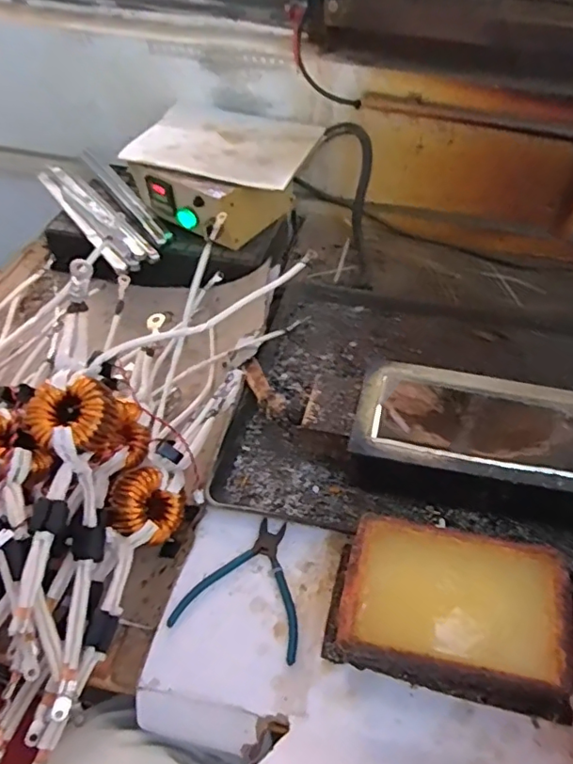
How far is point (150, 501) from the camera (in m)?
0.533
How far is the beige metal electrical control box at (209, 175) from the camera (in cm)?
82.7
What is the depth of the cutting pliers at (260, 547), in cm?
54.6
